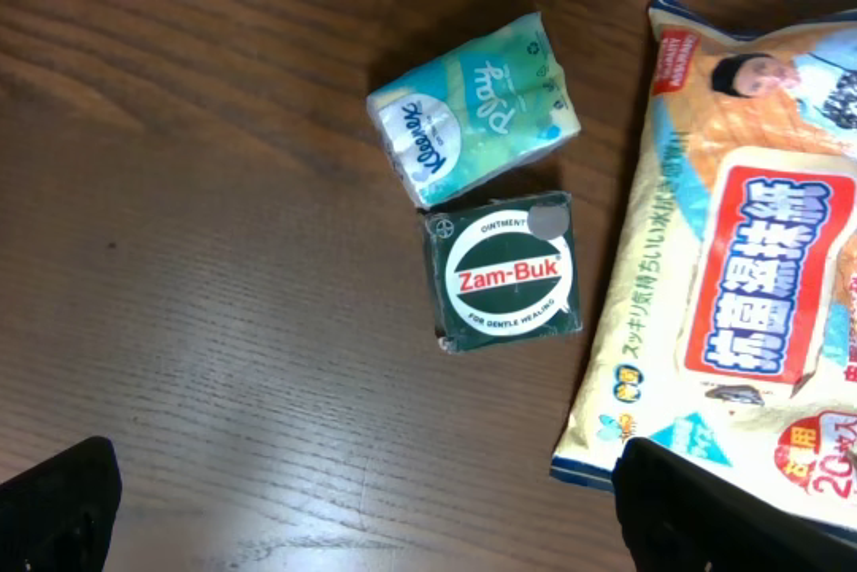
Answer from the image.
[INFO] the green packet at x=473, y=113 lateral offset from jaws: 44 millimetres right
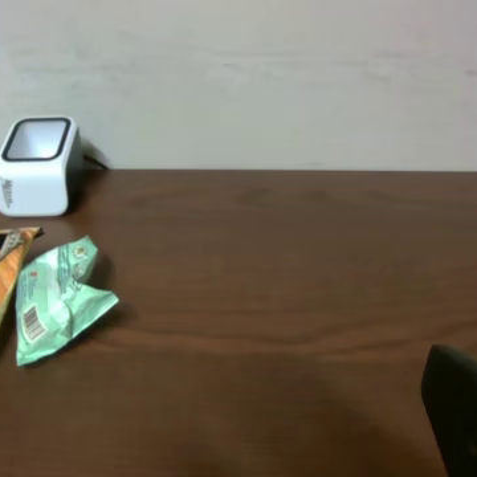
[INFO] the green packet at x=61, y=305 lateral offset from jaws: 98 millimetres left
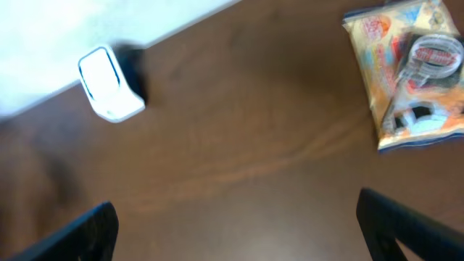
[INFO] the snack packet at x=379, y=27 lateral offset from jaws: 215 millimetres right
